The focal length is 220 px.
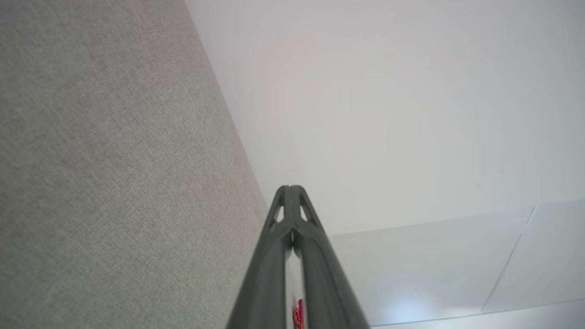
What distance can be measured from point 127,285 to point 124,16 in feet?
0.720

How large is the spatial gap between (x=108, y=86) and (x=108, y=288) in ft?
0.469

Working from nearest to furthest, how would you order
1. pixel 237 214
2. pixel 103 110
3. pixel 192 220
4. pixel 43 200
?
pixel 43 200
pixel 103 110
pixel 192 220
pixel 237 214

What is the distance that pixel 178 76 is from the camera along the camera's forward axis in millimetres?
251

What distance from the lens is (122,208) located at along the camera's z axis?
0.527 feet

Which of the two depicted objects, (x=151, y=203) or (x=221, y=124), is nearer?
(x=151, y=203)

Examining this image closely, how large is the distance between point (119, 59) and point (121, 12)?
4.7 centimetres

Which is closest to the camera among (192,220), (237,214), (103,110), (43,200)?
(43,200)

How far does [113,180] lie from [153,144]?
0.049 m

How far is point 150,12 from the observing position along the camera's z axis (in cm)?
22.3

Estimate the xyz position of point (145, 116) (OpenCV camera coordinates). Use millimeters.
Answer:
(-126, -36, 193)

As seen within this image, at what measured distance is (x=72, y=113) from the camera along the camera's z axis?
0.445ft

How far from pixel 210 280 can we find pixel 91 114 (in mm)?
195

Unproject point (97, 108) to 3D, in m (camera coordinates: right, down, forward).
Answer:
(-0.134, -0.034, 0.152)

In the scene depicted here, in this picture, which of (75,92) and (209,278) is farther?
(209,278)

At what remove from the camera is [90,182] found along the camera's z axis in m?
0.141

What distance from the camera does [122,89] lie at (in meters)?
0.174

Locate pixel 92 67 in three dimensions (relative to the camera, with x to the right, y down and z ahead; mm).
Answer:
(-139, -63, 152)

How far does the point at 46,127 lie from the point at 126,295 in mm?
122

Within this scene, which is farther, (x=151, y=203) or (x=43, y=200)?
(x=151, y=203)

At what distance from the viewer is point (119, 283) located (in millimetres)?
151

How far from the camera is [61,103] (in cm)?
13.0

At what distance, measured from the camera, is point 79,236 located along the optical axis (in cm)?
13.2
